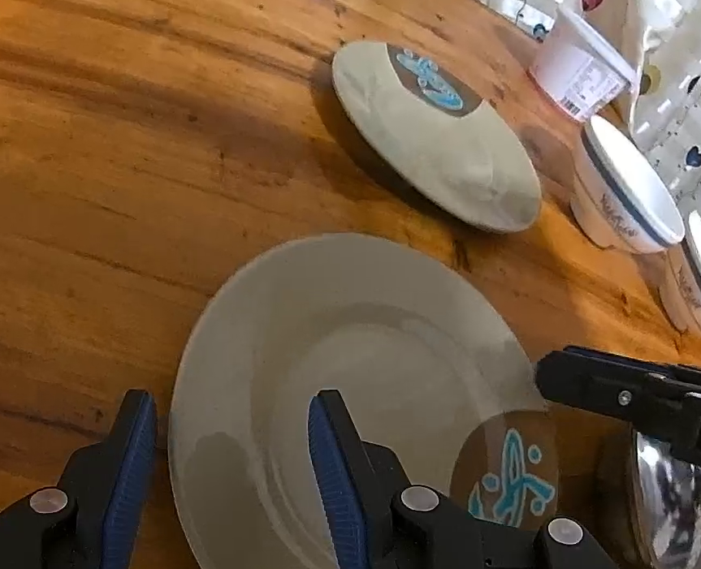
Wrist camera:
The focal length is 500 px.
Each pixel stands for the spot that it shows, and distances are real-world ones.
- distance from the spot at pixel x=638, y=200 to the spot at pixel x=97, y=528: 33.5 cm
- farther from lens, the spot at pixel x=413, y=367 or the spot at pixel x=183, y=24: the spot at pixel x=183, y=24
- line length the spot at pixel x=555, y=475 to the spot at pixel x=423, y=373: 7.0 cm
